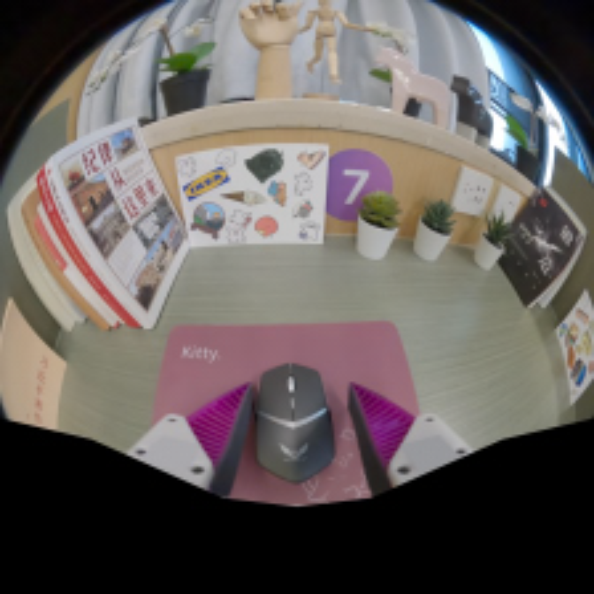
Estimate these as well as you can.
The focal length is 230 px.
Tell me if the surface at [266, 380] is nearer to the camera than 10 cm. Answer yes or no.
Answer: no
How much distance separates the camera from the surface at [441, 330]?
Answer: The surface at [441, 330] sits about 24.9 cm away.
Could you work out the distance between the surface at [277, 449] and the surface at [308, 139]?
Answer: 33.4 cm
